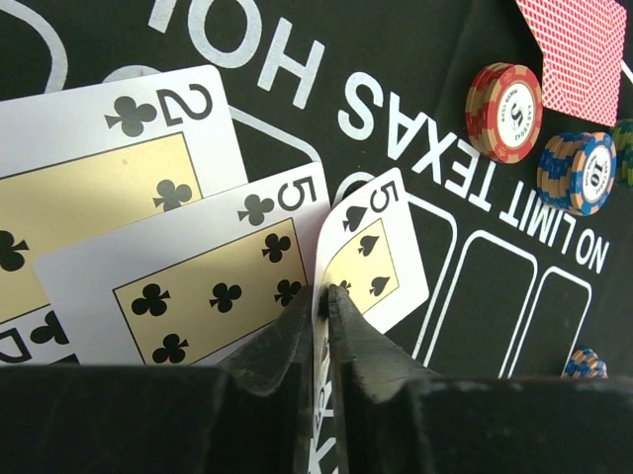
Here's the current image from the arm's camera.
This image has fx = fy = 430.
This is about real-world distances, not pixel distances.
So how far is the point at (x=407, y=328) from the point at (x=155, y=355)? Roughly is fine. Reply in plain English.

The segment joining the point at (x=407, y=328) and the point at (x=155, y=355) has a length of 4 in.

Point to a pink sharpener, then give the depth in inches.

There isn't a pink sharpener in this view.

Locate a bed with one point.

The camera can't see the bed from here.

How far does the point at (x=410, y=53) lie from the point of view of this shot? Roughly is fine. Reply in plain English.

Looking through the camera, the point at (x=410, y=53) is about 6 in away.

